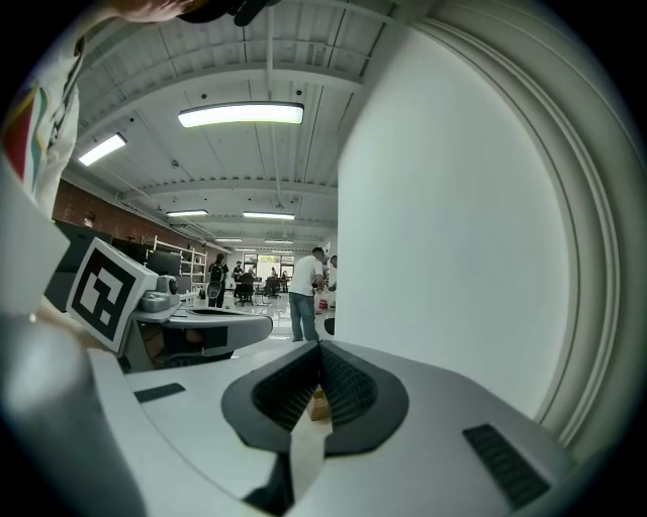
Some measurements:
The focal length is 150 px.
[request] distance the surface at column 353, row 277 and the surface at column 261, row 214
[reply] 3.04 meters
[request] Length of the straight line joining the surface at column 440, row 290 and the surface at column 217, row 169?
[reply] 3.43 meters
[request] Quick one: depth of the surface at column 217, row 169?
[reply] 2.23 meters
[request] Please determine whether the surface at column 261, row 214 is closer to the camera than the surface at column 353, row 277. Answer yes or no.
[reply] no
